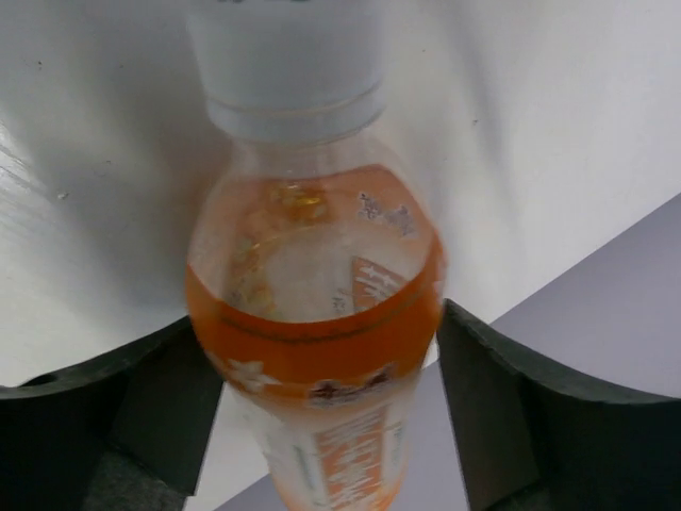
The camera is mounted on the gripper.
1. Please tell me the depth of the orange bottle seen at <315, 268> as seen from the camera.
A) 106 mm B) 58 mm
A
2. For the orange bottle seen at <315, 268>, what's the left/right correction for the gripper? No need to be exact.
left: 3 mm
